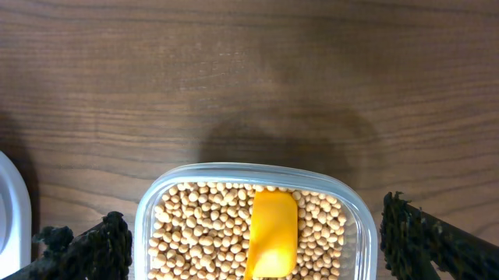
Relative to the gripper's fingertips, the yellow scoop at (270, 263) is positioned 2 cm right, 7 cm down and 4 cm forward.
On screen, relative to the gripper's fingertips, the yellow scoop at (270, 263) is lower.
